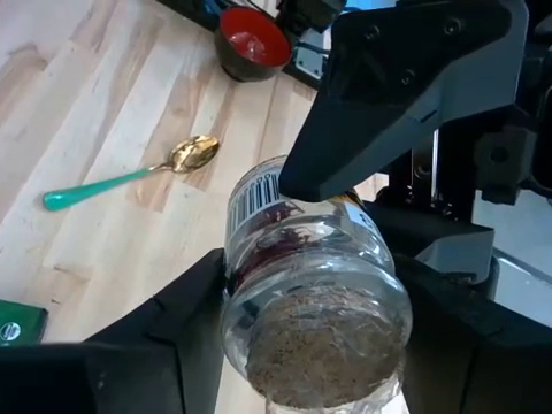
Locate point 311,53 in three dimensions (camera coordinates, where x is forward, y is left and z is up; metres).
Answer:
(0.640, -0.060, 0.263)

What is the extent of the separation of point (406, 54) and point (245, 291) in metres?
0.086

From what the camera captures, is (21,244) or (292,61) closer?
(21,244)

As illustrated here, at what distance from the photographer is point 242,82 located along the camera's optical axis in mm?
576

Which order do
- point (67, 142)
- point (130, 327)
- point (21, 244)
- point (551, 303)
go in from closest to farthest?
point (130, 327) → point (21, 244) → point (67, 142) → point (551, 303)

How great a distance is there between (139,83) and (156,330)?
0.479m

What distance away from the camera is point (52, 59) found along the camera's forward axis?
42.9 centimetres

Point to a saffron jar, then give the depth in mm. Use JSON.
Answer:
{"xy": [308, 286], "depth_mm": 69}

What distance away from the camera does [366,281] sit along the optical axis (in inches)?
2.80

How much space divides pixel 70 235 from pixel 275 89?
387 mm

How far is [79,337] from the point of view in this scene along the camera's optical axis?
33.0cm

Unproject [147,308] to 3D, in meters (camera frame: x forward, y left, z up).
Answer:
(0.070, 0.024, -0.019)

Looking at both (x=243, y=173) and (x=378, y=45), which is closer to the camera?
(x=378, y=45)

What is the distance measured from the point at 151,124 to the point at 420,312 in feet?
1.438

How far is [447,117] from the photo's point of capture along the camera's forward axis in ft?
0.354

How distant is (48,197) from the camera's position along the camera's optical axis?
36.2cm

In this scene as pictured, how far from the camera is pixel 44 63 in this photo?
0.422 metres

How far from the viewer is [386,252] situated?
0.288 feet
